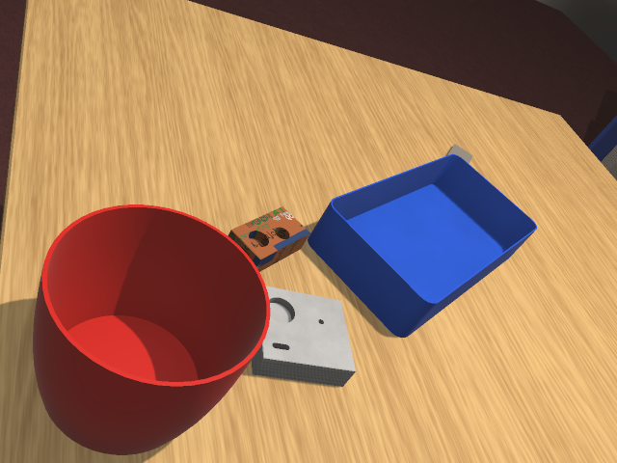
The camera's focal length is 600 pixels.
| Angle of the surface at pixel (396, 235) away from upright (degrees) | 90 degrees |
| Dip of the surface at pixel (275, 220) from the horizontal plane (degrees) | 0 degrees |
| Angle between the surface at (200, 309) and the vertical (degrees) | 9 degrees |
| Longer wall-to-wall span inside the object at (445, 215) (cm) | 28 cm |
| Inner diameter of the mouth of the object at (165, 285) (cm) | 13 cm |
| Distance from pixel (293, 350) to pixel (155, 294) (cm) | 12 cm |
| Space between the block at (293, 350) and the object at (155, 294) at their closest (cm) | 4 cm |
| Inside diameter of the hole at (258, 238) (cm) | 2 cm |
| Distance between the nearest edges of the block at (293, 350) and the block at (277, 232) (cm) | 3 cm |
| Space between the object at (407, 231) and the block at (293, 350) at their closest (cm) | 5 cm |
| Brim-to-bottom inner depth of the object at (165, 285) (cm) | 10 cm |
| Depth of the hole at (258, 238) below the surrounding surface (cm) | 1 cm |
